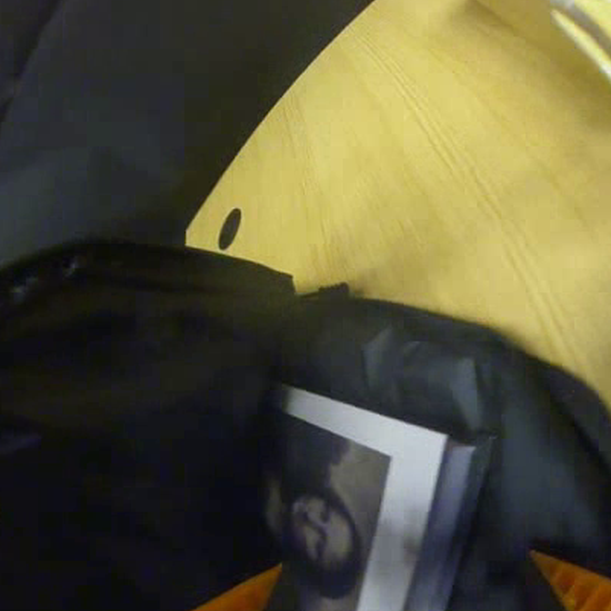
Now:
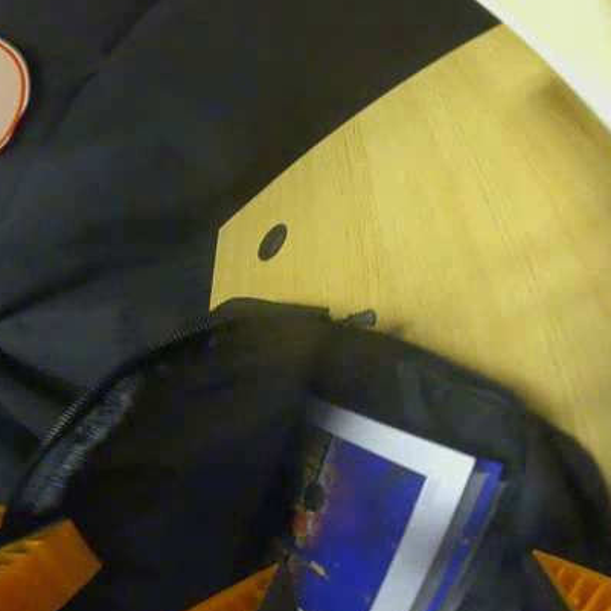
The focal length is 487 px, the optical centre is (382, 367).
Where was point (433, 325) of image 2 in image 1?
[389, 268]
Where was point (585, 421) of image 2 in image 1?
[571, 343]
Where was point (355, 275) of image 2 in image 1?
[310, 243]
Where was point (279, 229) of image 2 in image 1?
[234, 214]
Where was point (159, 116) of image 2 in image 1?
[89, 126]
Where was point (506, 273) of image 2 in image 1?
[455, 193]
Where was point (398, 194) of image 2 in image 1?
[336, 145]
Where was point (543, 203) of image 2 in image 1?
[480, 111]
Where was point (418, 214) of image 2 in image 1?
[357, 158]
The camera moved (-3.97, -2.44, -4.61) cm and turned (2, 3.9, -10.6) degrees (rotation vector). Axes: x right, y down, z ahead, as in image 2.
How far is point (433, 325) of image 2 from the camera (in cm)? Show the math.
In image 1: (389, 268)
Lens distortion: too large to triangulate
Depth by eye ≈ 33.9 cm
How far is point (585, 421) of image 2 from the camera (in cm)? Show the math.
In image 1: (571, 343)
Lens distortion: too large to triangulate
Depth by eye ≈ 24.7 cm
